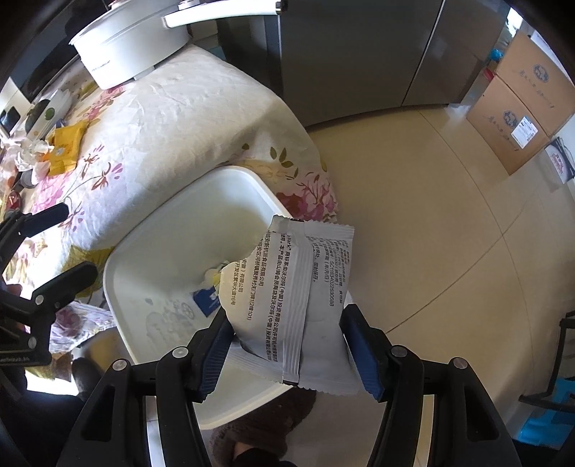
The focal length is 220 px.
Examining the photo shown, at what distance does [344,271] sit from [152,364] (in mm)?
100

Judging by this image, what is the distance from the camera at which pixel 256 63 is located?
14.27 inches

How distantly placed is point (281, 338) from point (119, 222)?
18.8 centimetres

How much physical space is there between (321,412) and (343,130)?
71.0 centimetres

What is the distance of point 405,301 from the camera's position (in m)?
0.438

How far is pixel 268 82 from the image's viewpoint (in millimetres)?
373

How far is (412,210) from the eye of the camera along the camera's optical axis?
1.599ft

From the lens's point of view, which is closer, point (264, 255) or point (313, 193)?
point (264, 255)

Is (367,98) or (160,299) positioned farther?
(367,98)

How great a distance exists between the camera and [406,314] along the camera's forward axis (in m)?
0.430

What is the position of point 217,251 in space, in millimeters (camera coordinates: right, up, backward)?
(-122, 3, -365)

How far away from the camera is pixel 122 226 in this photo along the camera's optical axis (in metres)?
0.176

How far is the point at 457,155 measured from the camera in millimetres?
537

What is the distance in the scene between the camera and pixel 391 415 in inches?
1.74

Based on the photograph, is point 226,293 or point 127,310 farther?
point 127,310

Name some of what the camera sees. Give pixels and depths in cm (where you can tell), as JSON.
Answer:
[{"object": "white snack wrapper", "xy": [298, 287], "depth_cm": 9.8}, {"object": "white waste bin", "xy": [144, 237], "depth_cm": 21.6}, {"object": "blue card", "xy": [207, 300], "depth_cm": 36.8}, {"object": "yellow packet", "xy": [67, 147]}]

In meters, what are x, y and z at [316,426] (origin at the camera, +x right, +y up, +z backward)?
(0.059, -0.372, -0.365)

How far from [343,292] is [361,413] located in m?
0.451
